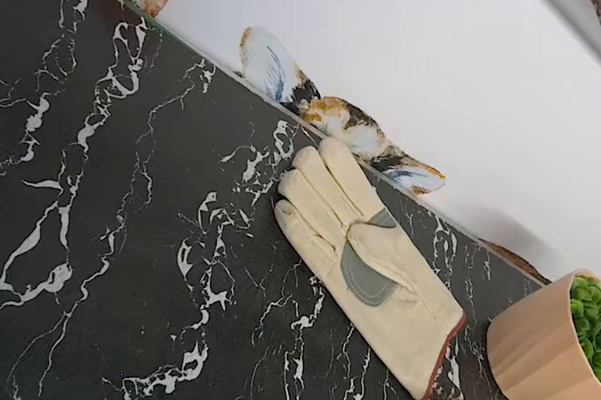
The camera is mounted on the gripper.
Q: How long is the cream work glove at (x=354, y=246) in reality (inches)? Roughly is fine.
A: It's 10 in long.
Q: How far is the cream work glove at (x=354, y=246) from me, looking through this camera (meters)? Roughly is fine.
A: Somewhere near 0.50 m.
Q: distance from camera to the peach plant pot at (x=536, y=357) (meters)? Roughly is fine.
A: Maybe 0.52 m.
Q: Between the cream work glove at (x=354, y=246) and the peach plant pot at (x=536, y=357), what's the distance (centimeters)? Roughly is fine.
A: roughly 22 cm
